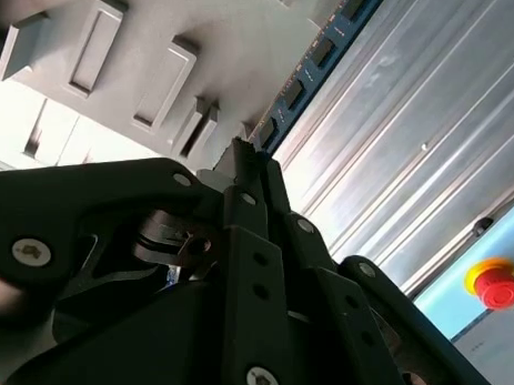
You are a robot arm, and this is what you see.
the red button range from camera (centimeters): 30.6
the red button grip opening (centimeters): 3.0
